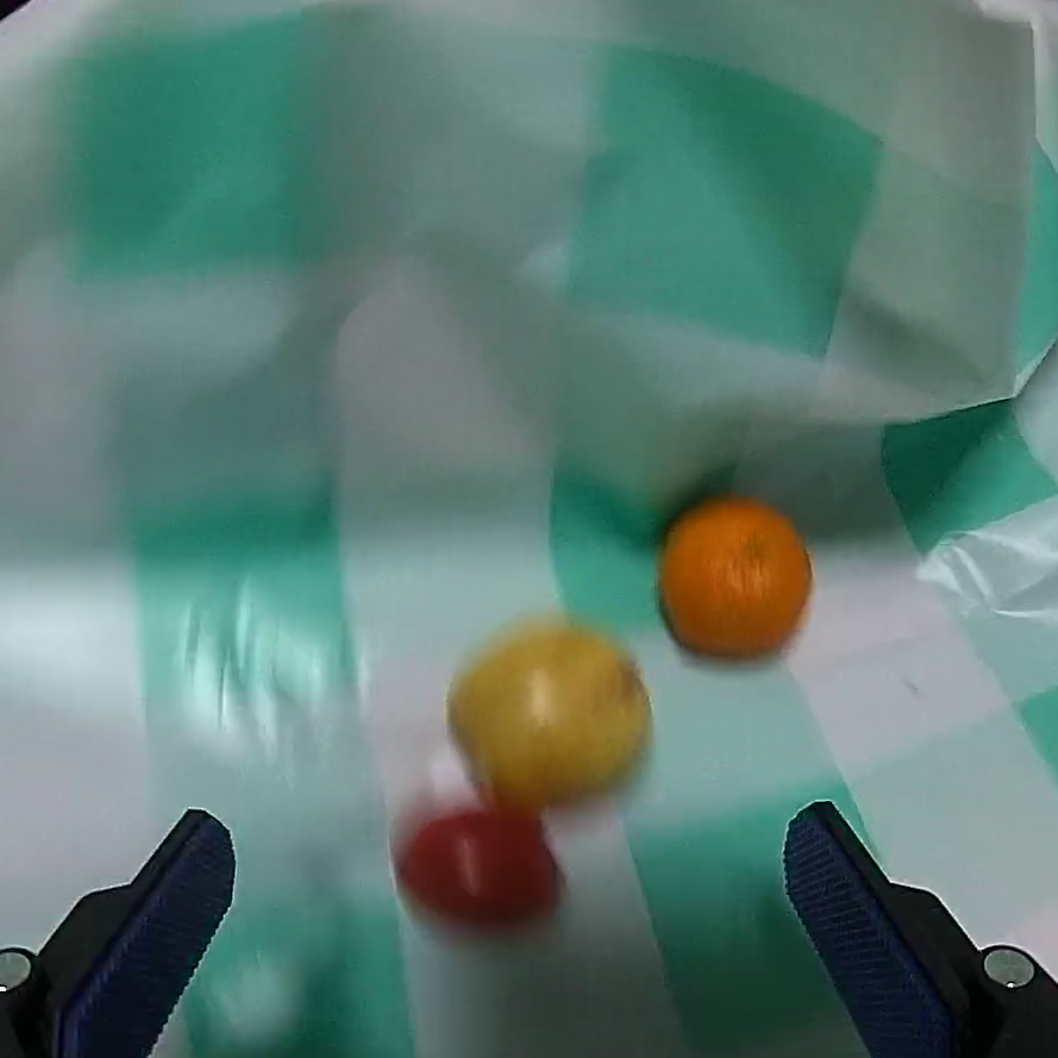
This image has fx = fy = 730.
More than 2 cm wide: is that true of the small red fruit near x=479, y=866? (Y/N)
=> Y
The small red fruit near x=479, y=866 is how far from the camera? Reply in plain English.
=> The camera is 13.0 cm from the small red fruit near x=479, y=866.
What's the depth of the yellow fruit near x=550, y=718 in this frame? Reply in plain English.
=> Depth: 14.1 cm.
